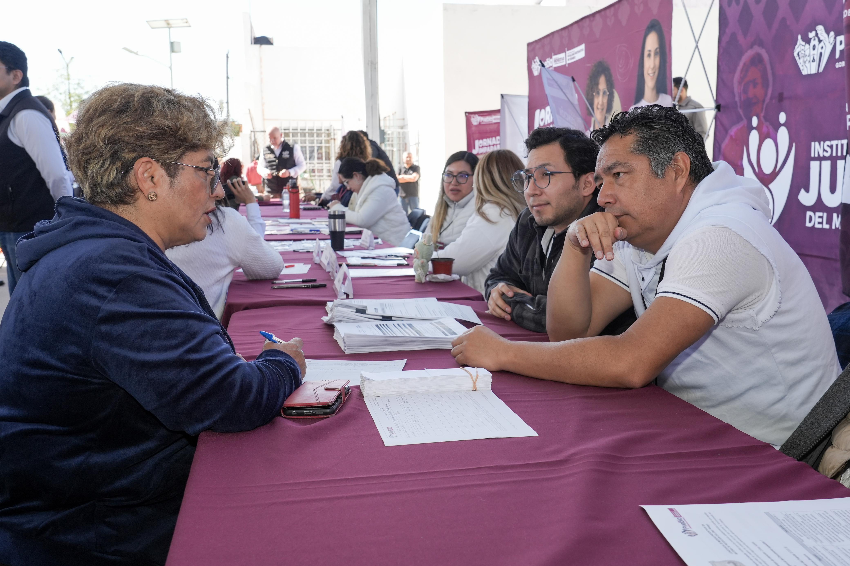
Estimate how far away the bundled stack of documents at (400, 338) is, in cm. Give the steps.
Edges: (333, 337), (466, 330)
Actual size: about 33.8 cm
Size in the image = sqrt((466 - 333)^2 + (337 - 330)^2) = 133 px
Focal length: about 610 px
Depth = focal length * actual size / size in the image = 610 * 33.8 / 133 = 155.0 cm
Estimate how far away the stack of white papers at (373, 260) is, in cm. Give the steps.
Edges: (345, 260), (406, 260)
Actual size: about 30.2 cm
Size in the image = 406 - 345 = 61 px
Depth = focal length * actual size / size in the image = 610 * 30.2 / 61 = 302.0 cm
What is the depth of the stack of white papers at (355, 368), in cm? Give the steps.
Edges: (306, 369), (402, 369)
Actual size: about 21.7 cm
Size in the image = 402 - 306 = 96 px
Depth = focal length * actual size / size in the image = 610 * 21.7 / 96 = 137.9 cm
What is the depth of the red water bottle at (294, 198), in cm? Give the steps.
Edges: (292, 178), (295, 218)
Actual size: about 35.4 cm
Size in the image = sqrt((295 - 292)^2 + (218 - 178)^2) = 40 px
Depth = focal length * actual size / size in the image = 610 * 35.4 / 40 = 539.9 cm
